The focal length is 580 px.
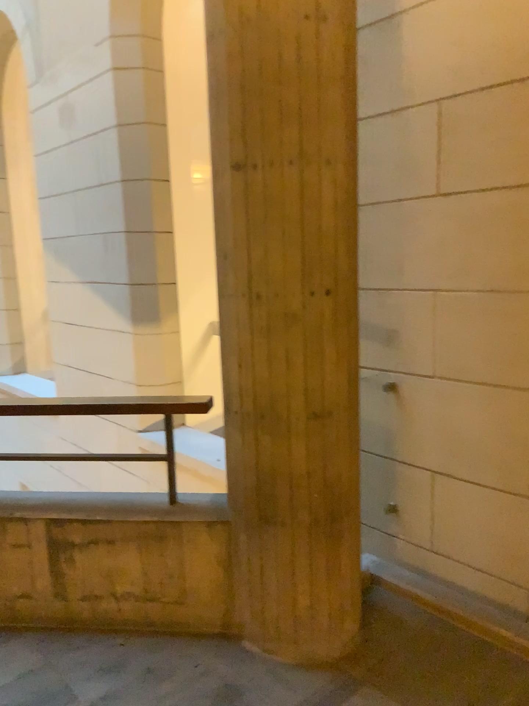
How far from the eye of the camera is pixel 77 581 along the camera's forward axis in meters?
2.41

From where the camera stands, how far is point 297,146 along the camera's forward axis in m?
1.89

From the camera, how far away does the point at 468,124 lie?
2307mm

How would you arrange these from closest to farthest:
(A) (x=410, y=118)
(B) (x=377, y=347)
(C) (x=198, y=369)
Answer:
(A) (x=410, y=118)
(B) (x=377, y=347)
(C) (x=198, y=369)

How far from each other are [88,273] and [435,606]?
377 centimetres

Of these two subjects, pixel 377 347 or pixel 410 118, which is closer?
pixel 410 118

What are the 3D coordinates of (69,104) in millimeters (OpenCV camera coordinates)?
(-1622, -2003, 4875)

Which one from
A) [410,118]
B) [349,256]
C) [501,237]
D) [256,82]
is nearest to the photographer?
[256,82]

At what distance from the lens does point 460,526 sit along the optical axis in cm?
258

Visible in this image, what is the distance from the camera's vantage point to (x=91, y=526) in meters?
2.36

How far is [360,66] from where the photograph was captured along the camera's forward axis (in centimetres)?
257

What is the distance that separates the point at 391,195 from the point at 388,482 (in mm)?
1368

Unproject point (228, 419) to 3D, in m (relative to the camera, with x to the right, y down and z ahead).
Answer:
(-0.13, 0.27, 2.14)

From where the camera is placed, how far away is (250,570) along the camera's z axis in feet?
7.18

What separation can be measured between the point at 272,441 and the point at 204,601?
804 millimetres

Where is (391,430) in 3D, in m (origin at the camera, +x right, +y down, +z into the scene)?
(0.62, 0.41, 2.81)

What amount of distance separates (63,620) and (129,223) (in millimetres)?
2881

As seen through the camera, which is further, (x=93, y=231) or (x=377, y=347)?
(x=93, y=231)

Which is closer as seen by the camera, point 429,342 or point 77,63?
point 429,342

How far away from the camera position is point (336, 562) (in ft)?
7.15

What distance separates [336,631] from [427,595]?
19.4 inches

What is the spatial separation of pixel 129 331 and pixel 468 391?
2.88 m

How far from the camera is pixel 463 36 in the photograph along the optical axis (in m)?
2.28
